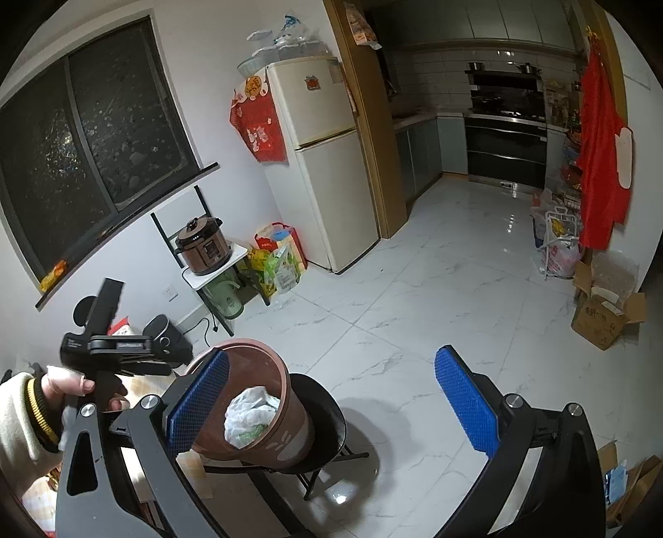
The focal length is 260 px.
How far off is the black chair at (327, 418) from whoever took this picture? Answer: About 58.9 cm.
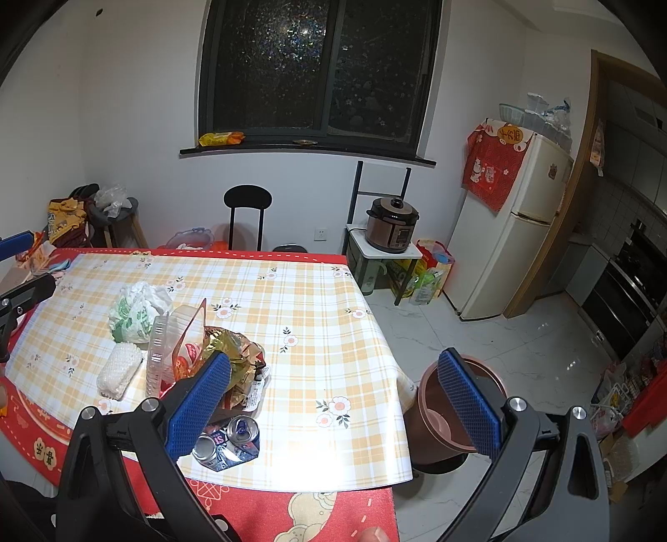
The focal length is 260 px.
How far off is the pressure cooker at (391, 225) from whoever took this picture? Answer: About 131.7 cm.
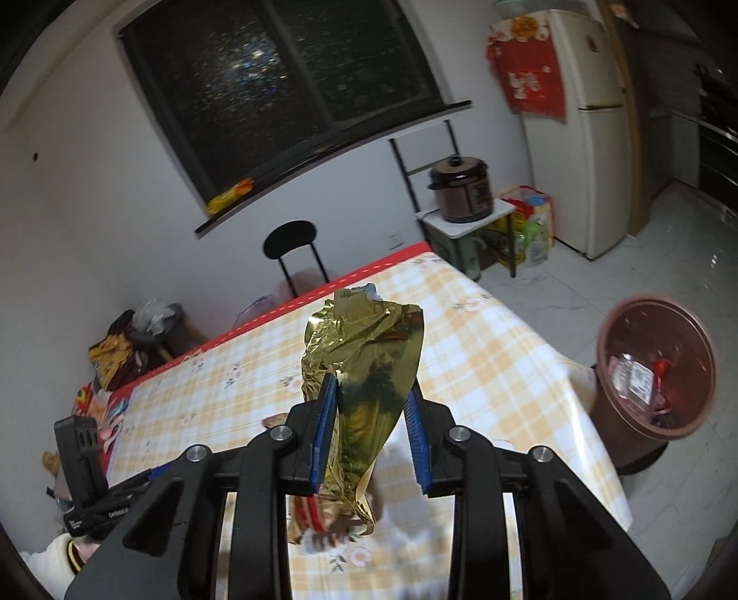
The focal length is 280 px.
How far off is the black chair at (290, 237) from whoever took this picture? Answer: About 107.9 cm.
